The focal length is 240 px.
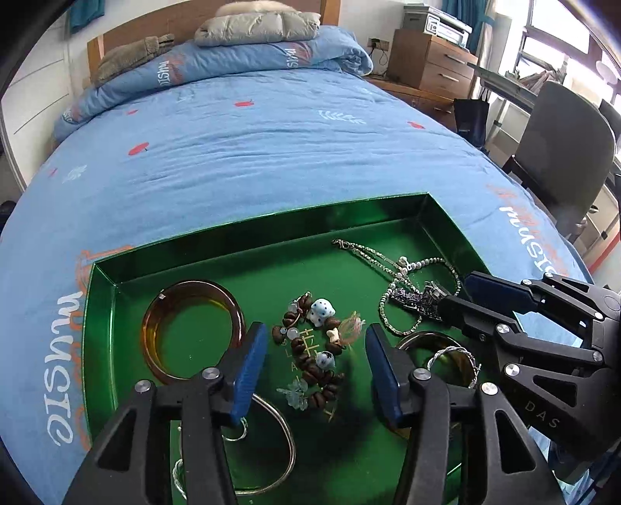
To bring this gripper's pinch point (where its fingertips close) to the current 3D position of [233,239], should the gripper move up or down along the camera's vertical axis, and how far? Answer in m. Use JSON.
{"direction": "up", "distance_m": 0.053}

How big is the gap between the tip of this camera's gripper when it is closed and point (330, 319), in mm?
20

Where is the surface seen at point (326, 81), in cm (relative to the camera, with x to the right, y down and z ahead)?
(3.7, -64.1, 65.7)

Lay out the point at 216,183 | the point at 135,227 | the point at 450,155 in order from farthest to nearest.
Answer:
the point at 450,155
the point at 216,183
the point at 135,227

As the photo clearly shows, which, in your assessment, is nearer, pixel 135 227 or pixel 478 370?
pixel 478 370

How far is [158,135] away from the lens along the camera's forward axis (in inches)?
12.86

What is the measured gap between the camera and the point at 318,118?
0.388 m

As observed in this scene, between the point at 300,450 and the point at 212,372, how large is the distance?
0.080 metres

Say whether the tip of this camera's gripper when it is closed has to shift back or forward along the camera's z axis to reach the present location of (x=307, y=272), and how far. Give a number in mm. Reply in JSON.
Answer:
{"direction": "forward", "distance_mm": 44}

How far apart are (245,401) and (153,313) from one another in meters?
0.100

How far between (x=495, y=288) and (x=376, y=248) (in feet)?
0.346

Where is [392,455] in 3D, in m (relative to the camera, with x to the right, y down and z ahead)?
(0.046, 0.116, 0.106)

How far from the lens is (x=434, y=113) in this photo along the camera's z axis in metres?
1.247

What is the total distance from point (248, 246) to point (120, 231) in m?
0.154

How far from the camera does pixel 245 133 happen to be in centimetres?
32.4

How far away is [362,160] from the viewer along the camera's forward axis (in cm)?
29.8

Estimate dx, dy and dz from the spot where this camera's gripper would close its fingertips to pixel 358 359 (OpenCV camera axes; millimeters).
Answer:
(27, 25, 11)

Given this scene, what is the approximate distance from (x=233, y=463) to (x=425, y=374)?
0.381ft

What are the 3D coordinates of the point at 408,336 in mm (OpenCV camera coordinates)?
(59, 47, 141)

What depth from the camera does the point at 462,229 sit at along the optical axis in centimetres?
23.2

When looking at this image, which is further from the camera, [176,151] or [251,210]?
[176,151]

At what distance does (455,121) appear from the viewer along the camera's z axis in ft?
4.304

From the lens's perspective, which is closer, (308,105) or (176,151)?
(176,151)

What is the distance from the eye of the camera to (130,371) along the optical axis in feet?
0.376

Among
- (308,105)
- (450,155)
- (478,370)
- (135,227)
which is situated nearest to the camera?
(478,370)

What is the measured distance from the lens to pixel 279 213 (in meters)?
0.165

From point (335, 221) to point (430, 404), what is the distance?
154 millimetres
